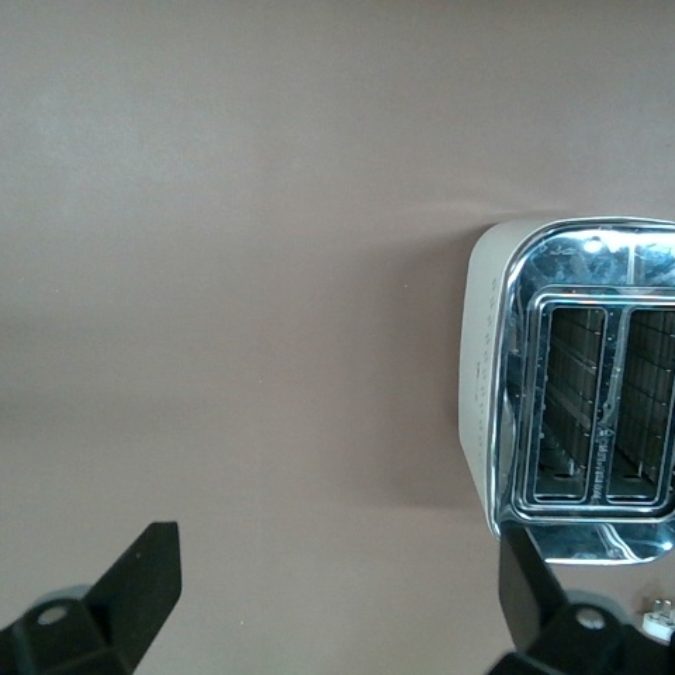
Can you see the toaster? (Y/N) Y
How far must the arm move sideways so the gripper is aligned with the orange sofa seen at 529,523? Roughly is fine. Not in this picture
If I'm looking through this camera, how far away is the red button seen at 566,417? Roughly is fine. Not in this picture
